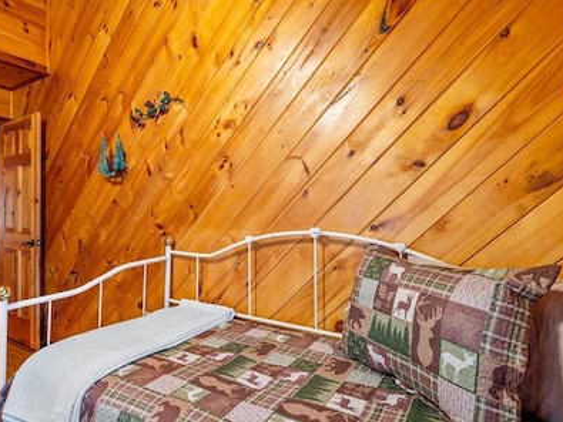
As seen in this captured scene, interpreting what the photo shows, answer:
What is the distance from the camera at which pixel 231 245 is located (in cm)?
186

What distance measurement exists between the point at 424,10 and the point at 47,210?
2645 mm

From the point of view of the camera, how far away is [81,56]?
2.46 m

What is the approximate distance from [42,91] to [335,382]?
289 centimetres

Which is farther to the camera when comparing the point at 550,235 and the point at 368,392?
the point at 550,235

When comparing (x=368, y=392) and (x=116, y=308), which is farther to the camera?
(x=116, y=308)

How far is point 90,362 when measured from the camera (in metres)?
1.11

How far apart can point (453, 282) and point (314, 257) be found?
0.68 metres

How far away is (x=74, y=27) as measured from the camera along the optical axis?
8.24 ft

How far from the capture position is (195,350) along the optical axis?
136 centimetres

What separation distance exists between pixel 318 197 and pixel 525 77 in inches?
31.5

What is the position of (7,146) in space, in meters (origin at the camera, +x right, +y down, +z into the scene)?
(-2.16, -0.51, 2.77)

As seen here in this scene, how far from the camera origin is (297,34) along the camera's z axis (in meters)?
1.71

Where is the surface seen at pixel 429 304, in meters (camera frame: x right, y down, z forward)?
(0.38, 0.25, 1.08)

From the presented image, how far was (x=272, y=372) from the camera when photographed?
1.21 metres

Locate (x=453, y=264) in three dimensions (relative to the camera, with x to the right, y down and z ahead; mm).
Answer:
(601, 192, 1460)

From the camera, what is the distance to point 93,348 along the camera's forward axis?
47.6 inches

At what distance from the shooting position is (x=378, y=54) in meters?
1.56

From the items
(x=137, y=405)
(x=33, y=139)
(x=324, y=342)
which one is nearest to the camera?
(x=137, y=405)

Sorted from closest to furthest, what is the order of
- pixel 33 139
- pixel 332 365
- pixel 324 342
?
pixel 332 365 < pixel 324 342 < pixel 33 139

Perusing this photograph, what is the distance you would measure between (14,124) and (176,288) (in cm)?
191

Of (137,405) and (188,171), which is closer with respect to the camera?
(137,405)
